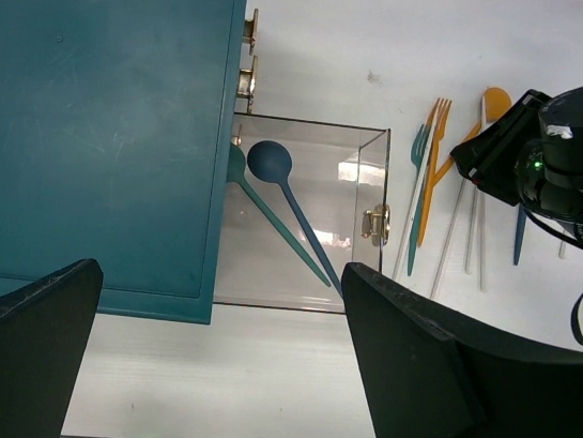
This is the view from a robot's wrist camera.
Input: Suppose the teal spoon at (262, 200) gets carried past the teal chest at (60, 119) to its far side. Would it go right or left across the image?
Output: Left.
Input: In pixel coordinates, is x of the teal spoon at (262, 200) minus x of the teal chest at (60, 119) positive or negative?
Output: Positive.
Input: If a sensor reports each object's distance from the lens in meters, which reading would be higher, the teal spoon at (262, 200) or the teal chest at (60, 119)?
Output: The teal spoon.
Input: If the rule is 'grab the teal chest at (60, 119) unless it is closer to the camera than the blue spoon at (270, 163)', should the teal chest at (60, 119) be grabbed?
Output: No.
